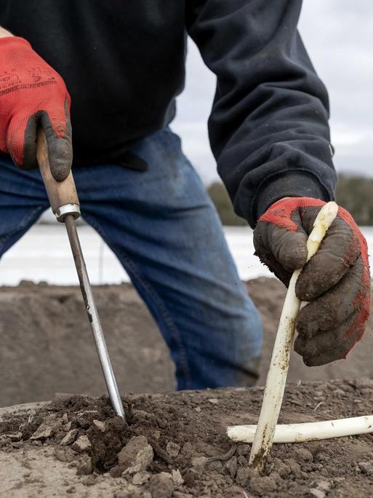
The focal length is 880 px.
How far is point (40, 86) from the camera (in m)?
0.941
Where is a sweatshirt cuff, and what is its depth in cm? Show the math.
Position in the image: (289, 191)
Opposite edges: (257, 198), (320, 183)
Apparent size = √((320 - 257)² + (198 - 183)²) = 65 px
Real size ≈ 6.6 cm
Distance = focal length · real size / apparent size = 880 · 6.6 / 65 = 89.4 cm
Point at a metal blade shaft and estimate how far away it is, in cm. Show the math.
Position in the image: (93, 317)
Opposite edges: (68, 215), (121, 416)
Apparent size = √((121 - 68)² + (416 - 215)²) = 208 px
Real size ≈ 20.8 cm
Distance = focal length · real size / apparent size = 880 · 20.8 / 208 = 88.0 cm
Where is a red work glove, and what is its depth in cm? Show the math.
Position in the image: (319, 276)
Opposite edges: (291, 197), (345, 356)
Apparent size = √((345 - 291)² + (356 - 197)²) = 168 px
Real size ≈ 14.8 cm
Distance = focal length · real size / apparent size = 880 · 14.8 / 168 = 77.5 cm
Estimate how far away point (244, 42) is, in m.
1.009
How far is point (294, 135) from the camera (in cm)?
93.2
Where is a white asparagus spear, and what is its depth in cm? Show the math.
Position in the image: (283, 350)
Opposite edges: (253, 466), (323, 206)
Apparent size = √((323 - 253)² + (466 - 206)²) = 269 px
Real size ≈ 23.5 cm
Distance = focal length · real size / apparent size = 880 · 23.5 / 269 = 76.9 cm
